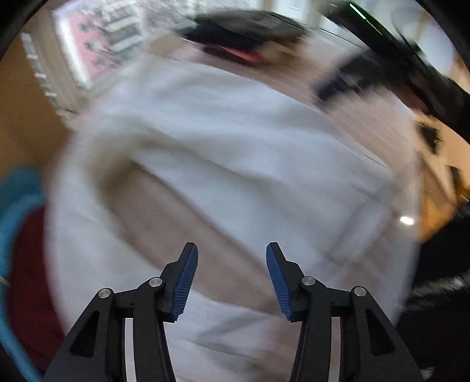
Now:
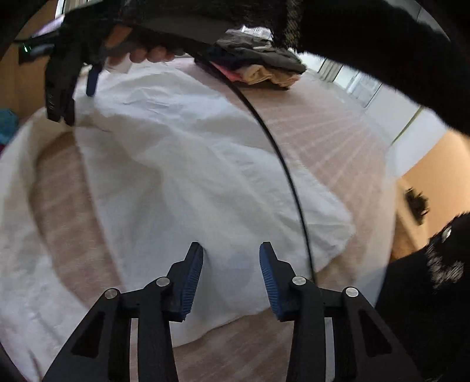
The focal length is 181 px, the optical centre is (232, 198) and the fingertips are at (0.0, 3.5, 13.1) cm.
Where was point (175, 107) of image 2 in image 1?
[234, 108]
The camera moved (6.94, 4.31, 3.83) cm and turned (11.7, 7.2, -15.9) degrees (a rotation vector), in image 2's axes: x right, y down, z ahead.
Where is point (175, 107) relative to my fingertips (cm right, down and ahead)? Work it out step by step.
In image 1: (234, 108)
Lens distortion: too large to triangulate
Estimated depth ≈ 21.6 cm
Right of the camera ≈ -7.8 cm
Down from the camera ≈ -12.4 cm
From the fingertips = (right, down, depth) − fingertips = (-7.8, -12.4, 21.6) − (0.0, 3.5, 13.1) = (-7.8, -15.9, 8.5) cm
Between the fingers? no
